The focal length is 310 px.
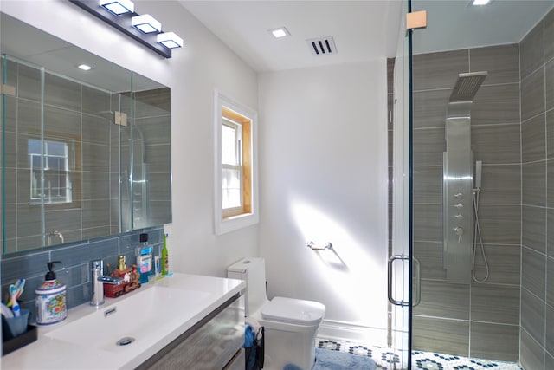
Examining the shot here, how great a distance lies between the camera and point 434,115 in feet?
7.00

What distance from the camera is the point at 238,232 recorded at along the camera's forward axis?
8.55 feet

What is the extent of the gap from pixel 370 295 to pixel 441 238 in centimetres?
90

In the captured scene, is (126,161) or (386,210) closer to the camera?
(126,161)

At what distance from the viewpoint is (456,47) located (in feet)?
6.99

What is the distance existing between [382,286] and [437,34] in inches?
77.7

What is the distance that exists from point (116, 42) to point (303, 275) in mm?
2326

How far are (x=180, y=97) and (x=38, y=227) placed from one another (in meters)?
1.05

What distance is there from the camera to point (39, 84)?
1.10 meters

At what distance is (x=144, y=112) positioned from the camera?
1.55 meters

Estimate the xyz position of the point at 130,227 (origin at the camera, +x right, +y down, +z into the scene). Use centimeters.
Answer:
(-69, 20, 146)

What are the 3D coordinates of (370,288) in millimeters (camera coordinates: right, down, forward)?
(814, 901, 2705)

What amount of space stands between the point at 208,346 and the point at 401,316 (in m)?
1.04

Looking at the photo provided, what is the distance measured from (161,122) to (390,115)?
1884 millimetres

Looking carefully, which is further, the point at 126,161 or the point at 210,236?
the point at 210,236

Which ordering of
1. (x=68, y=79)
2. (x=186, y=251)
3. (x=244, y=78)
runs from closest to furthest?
1. (x=68, y=79)
2. (x=186, y=251)
3. (x=244, y=78)

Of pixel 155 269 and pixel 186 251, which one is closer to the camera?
pixel 155 269

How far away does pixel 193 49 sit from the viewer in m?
2.00

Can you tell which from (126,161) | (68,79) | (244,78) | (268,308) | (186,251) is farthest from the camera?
(244,78)

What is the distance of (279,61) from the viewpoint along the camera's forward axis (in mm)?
2746

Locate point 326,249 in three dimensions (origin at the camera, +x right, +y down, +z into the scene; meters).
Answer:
(0.45, 0.59, 2.82)

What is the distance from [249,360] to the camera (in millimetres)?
2113

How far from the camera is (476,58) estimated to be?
213 centimetres
